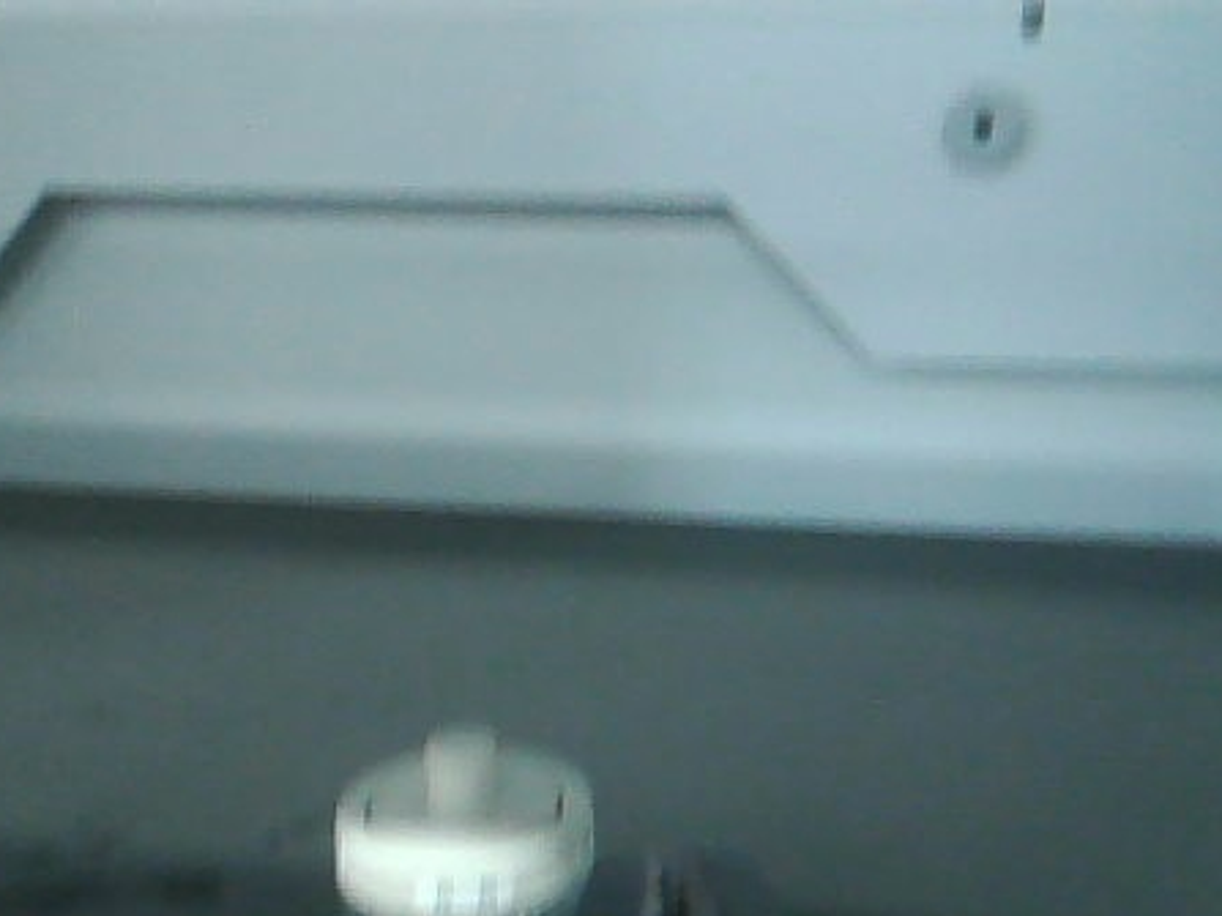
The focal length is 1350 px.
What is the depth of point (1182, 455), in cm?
96.9
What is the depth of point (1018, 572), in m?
0.92
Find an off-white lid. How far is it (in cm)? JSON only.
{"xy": [463, 832], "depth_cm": 40.7}
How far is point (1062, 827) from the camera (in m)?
0.59
